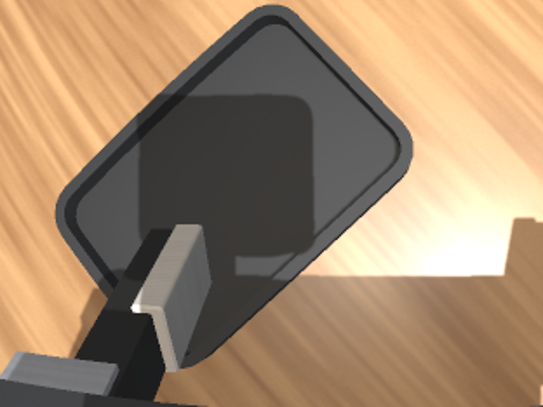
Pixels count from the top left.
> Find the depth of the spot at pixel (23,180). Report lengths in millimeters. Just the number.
184
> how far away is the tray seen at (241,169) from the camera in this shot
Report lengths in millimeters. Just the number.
167
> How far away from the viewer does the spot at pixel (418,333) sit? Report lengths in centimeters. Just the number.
15.7
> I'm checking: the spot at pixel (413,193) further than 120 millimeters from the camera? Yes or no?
Yes.
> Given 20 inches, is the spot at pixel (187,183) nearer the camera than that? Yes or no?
Yes.
